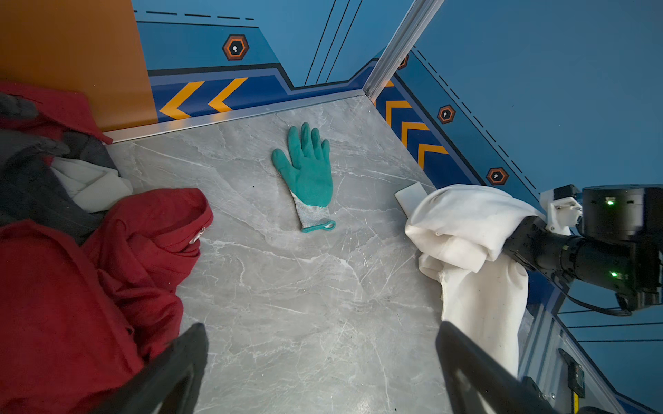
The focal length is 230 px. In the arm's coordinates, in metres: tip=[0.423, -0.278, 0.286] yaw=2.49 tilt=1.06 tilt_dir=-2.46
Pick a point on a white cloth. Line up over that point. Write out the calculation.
White cloth: pixel (459, 226)
Spot straight below the gripper: (242, 350)
Error right in the picture ≈ 0.295 m
Error up in the picture ≈ 0.157 m
Picture right, in the arm's axes = (cos(yaw), sin(yaw)) = (cos(2.49), sin(2.49)) = (-0.795, 0.606)
Picture up, in the arm's axes = (-sin(yaw), cos(yaw)) = (-0.606, -0.795)
Move = error right × picture right + error up × picture up = 0.295 × (-0.795, 0.606) + 0.157 × (-0.606, -0.795) = (-0.330, 0.054) m
New position = tip + move = (0.423, -0.278) + (-0.330, 0.054) = (0.093, -0.224) m
Length of the move = √((-0.330)² + 0.054²) = 0.334 m
Lined up already (within 0.02 m)? 0.334 ≥ 0.02, so no
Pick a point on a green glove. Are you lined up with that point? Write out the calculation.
Green glove: pixel (307, 174)
Spot straight below the gripper: (242, 350)
Error right in the picture ≈ 0.072 m
Error up in the picture ≈ 0.271 m
Picture right, in the arm's axes = (cos(yaw), sin(yaw)) = (cos(2.49), sin(2.49)) = (-0.795, 0.606)
Picture up, in the arm's axes = (-sin(yaw), cos(yaw)) = (-0.606, -0.795)
Move = error right × picture right + error up × picture up = 0.072 × (-0.795, 0.606) + 0.271 × (-0.606, -0.795) = (-0.221, -0.172) m
New position = tip + move = (0.423, -0.278) + (-0.221, -0.172) = (0.202, -0.450) m
Length of the move = √((-0.221)² + (-0.172)²) = 0.280 m
Lined up (within 0.02 m)? 0.280 ≥ 0.02, so no
